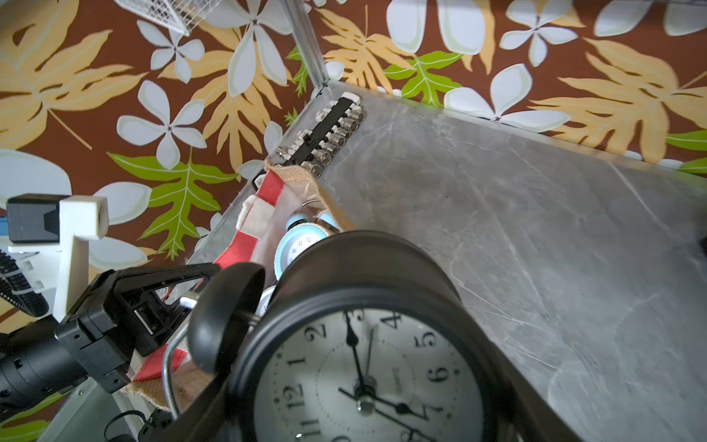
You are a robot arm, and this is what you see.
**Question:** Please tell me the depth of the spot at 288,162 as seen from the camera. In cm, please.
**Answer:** Approx. 58.1cm

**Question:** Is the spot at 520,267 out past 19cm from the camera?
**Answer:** Yes

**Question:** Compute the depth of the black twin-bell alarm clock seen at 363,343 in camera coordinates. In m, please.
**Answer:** Approx. 0.068m

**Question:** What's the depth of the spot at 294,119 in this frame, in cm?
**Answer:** Approx. 71.7cm

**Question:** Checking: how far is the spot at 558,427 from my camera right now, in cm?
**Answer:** Approx. 5.7cm

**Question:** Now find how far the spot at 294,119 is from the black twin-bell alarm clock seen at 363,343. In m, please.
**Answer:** Approx. 0.736m

